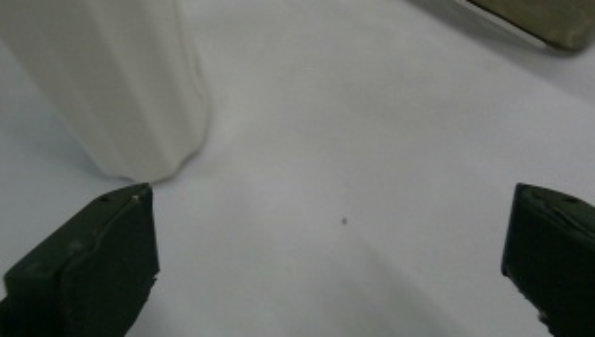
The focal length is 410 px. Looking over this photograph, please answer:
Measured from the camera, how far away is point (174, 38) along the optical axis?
13.8 centimetres

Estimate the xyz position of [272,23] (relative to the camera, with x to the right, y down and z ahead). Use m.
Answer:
(-0.013, -0.076, 0.216)

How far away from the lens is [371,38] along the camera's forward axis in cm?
20.5

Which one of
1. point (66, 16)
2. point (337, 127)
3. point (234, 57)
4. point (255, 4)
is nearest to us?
point (66, 16)

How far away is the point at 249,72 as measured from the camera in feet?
0.643

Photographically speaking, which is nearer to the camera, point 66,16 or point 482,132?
point 66,16

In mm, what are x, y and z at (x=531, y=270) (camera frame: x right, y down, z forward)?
(48, 21, 84)

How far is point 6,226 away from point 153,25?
0.326 ft

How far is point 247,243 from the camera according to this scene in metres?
0.147

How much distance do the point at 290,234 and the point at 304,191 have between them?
1.9cm

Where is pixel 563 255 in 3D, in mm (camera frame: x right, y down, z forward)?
(49, 16, 75)

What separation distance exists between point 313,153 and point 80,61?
0.292 feet

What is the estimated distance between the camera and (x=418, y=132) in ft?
0.562

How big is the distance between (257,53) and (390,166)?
0.295 ft

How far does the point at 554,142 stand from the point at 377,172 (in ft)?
0.240

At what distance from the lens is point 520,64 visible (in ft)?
0.623

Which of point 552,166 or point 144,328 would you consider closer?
point 144,328

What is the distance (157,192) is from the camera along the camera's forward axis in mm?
161

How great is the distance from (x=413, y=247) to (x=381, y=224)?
1.4cm

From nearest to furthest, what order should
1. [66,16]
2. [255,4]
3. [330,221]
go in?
1. [66,16]
2. [330,221]
3. [255,4]

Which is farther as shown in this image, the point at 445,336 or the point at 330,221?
the point at 330,221

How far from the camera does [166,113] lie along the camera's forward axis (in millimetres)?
149

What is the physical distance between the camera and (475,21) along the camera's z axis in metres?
0.209
